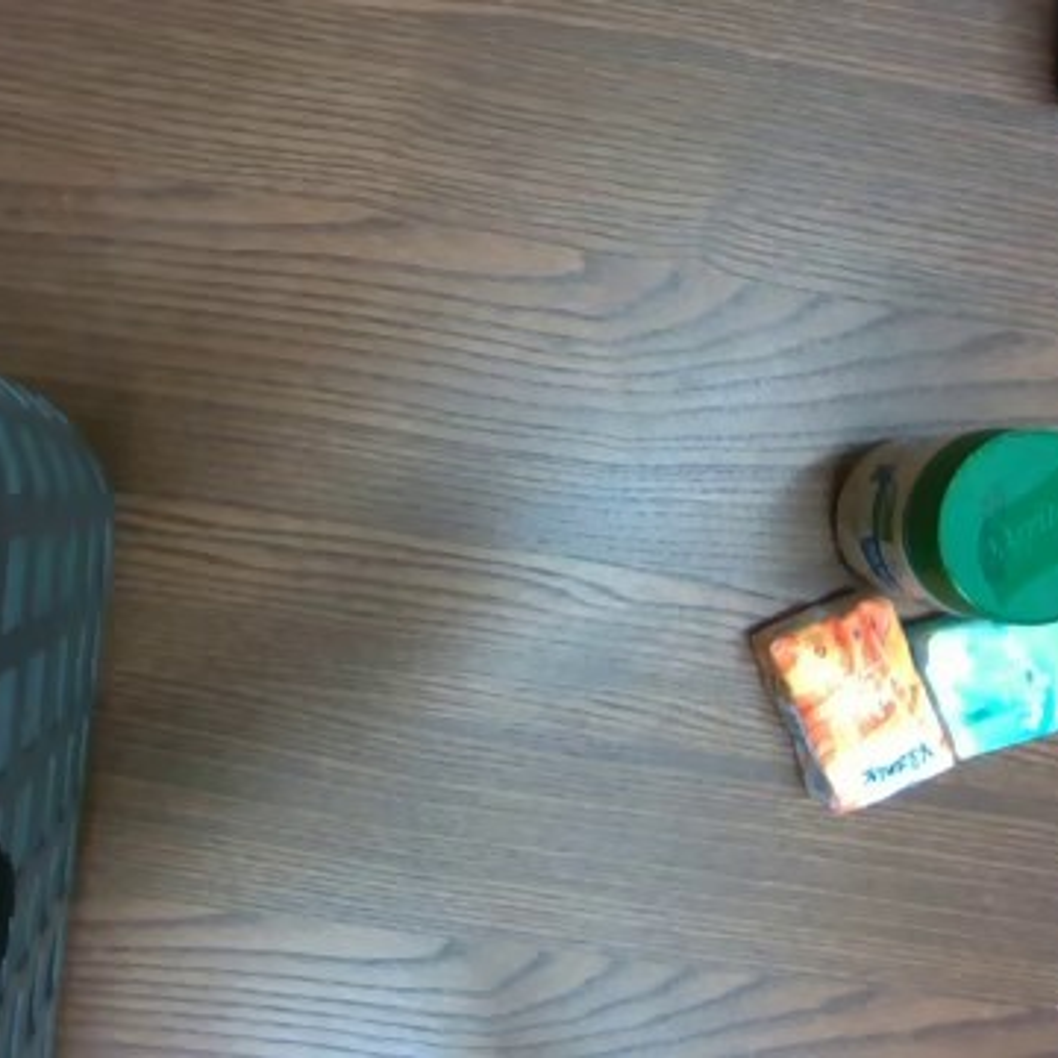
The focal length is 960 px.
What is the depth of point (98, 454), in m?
0.373
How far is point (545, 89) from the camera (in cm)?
37.7
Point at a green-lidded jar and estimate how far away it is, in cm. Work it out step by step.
Location: (983, 515)
Endpoints: (981, 430), (981, 615)
Size in the image = 615 - 430 = 185 px
Real size ≈ 6.1 cm
Depth = focal length × real size / size in the image = 960 × 6.1 / 185 = 31.7 cm
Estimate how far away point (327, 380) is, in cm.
37.8
